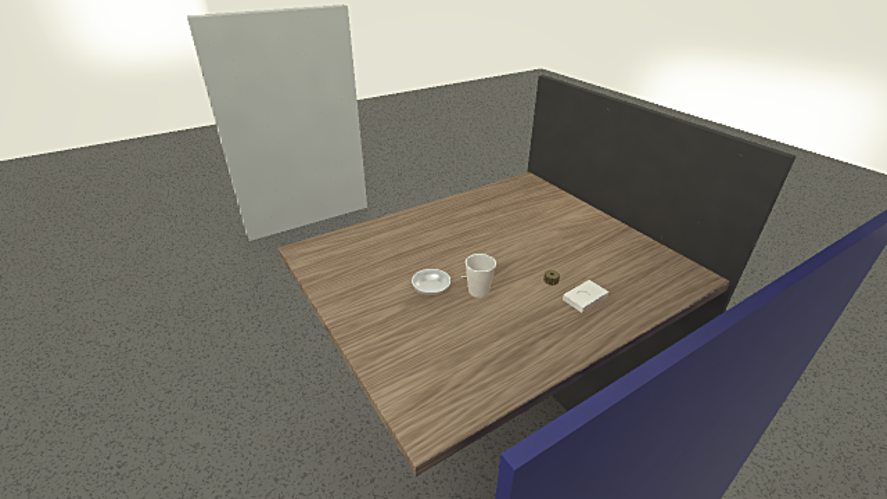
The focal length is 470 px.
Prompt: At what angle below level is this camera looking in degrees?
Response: 34 degrees.

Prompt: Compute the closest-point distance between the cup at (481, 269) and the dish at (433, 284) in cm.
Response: 4 cm.

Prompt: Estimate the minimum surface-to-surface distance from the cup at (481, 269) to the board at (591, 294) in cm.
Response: 17 cm.

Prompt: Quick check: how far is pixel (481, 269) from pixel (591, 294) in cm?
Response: 27 cm.

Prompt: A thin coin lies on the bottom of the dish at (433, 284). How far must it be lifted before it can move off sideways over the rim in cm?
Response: 2 cm.

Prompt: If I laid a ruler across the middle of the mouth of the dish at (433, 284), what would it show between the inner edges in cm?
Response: 9 cm.

